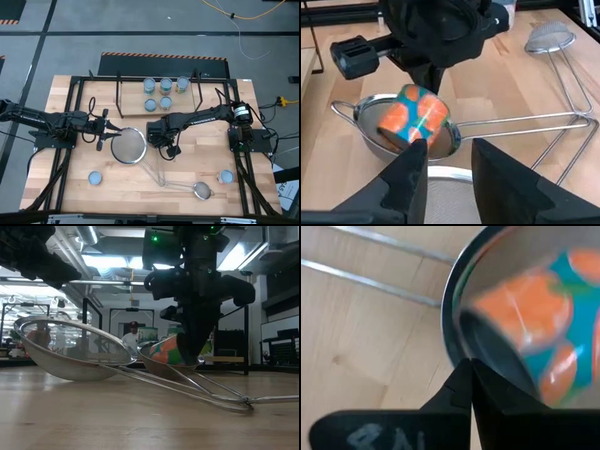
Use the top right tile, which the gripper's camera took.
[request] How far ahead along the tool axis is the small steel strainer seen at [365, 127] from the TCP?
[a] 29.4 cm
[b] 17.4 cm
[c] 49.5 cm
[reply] [b]
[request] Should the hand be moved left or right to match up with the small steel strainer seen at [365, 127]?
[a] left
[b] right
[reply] [a]
